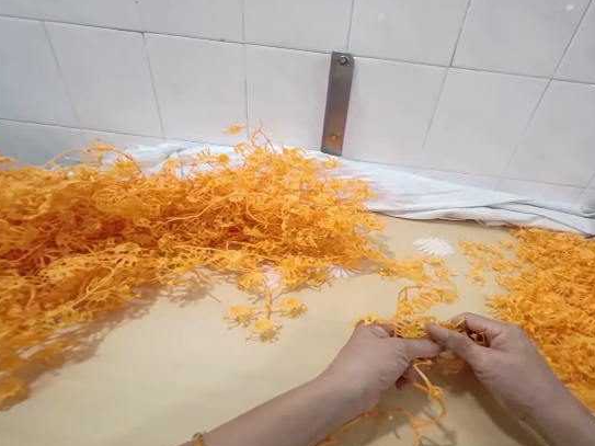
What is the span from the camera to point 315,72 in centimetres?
52.1

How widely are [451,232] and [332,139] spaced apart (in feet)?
0.935

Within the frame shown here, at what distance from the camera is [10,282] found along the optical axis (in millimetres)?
329

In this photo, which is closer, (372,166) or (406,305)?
(406,305)

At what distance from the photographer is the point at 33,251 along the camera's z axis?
371 mm

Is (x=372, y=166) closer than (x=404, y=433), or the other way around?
(x=404, y=433)

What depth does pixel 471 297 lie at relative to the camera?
388mm

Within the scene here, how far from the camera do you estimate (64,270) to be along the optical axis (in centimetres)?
32.8

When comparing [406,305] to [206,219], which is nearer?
[406,305]

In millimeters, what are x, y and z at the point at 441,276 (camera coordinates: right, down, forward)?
(187, 91, 419)

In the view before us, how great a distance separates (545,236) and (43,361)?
0.647 meters

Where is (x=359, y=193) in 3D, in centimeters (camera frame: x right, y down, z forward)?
(8.0, -5.0, 43.3)

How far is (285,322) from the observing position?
345 millimetres

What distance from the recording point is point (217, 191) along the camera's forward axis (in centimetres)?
43.8

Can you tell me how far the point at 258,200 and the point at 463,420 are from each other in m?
0.344

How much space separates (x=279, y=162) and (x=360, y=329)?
11.61 inches

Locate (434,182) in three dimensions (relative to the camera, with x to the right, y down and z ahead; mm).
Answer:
(240, -96, 577)

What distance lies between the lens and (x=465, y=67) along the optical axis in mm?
472

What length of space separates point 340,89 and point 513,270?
0.438 meters

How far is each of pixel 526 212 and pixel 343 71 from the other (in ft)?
1.373

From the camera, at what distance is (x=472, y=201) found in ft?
1.859
